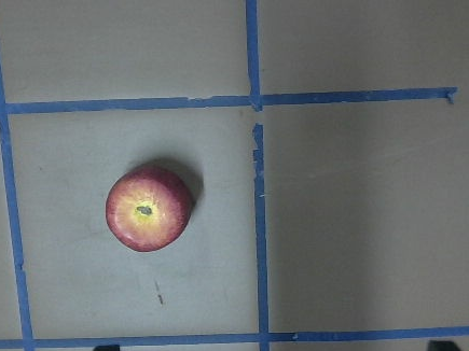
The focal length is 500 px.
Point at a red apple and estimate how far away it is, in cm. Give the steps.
Position in the image: (149, 201)
Edge pixels: (118, 238), (178, 178)
Apparent size = sqrt((178 - 118)^2 + (238 - 178)^2) = 85 px
Real size: about 7.4 cm
Depth = focal length * real size / apparent size = 500 * 7.4 / 85 = 43.5 cm
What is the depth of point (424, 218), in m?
0.481
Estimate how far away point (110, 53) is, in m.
0.458
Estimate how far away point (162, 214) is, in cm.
42.0
